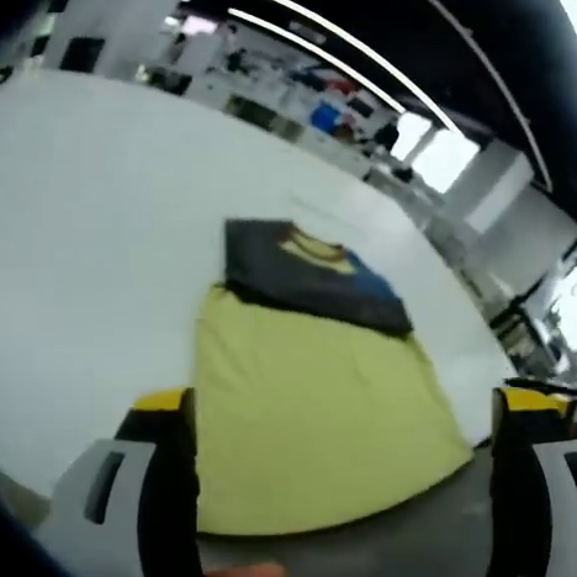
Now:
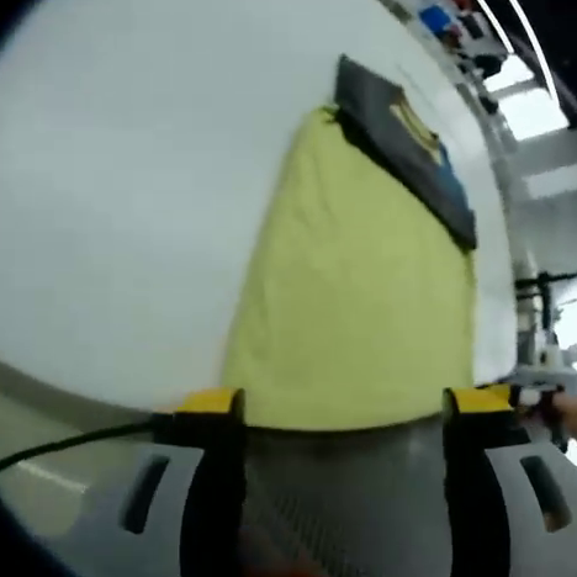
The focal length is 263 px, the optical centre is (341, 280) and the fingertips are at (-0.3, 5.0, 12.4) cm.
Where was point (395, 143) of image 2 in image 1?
[292, 283]
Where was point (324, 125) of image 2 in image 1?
[218, 298]
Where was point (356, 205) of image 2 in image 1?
[266, 354]
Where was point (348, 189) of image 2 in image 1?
[254, 345]
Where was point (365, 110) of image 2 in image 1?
[253, 267]
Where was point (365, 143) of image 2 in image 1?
[261, 298]
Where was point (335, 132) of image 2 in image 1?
[230, 300]
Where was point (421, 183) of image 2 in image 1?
[330, 304]
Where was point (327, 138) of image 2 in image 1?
[223, 309]
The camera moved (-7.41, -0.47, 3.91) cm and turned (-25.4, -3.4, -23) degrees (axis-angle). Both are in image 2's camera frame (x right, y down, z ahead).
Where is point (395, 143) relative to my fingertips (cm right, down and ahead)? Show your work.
Match in image 1: (292, 283)
Lens distortion: too large to triangulate
Estimated depth ≈ 26.7 cm
Right of the camera ≈ 6.1 cm
Down from the camera ≈ -15.7 cm
Offset = (right, down, depth) - fingertips = (6.1, -15.7, 26.7) - (-0.3, 5.0, 12.4) = (6.4, -20.7, 14.3) cm
Between the fingers? no
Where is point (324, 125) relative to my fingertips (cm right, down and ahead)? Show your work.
Match in image 1: (218, 298)
Lens distortion: too large to triangulate
Estimated depth ≈ 19.3 cm
Right of the camera ≈ -1.4 cm
Down from the camera ≈ -13.1 cm
Offset = (right, down, depth) - fingertips = (-1.4, -13.1, 19.3) - (-0.3, 5.0, 12.4) = (-1.1, -18.1, 6.9) cm
Between the fingers? no
